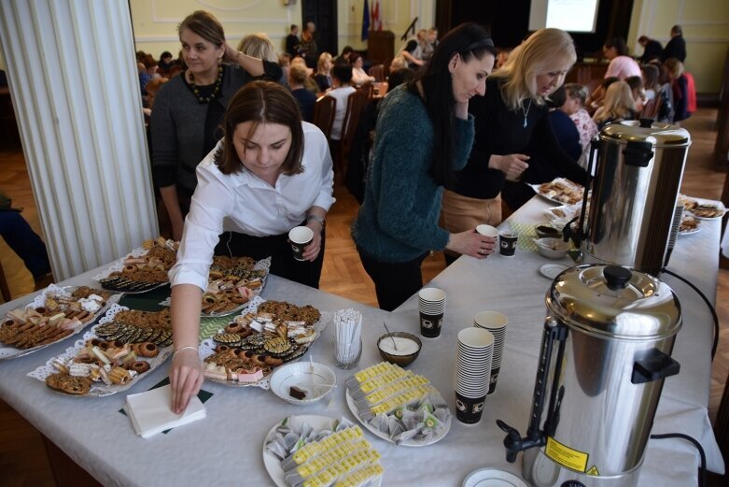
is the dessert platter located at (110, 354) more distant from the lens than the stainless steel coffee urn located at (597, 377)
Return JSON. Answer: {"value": true}
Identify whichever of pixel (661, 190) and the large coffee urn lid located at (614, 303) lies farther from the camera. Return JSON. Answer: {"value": "pixel (661, 190)"}
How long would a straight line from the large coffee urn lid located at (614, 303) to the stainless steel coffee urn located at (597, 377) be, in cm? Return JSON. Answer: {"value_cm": 13.7}
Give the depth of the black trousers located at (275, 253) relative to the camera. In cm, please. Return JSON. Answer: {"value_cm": 238.6}
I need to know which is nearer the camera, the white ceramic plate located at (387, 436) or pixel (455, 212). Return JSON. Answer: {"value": "white ceramic plate located at (387, 436)"}
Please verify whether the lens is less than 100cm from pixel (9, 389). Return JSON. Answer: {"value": false}
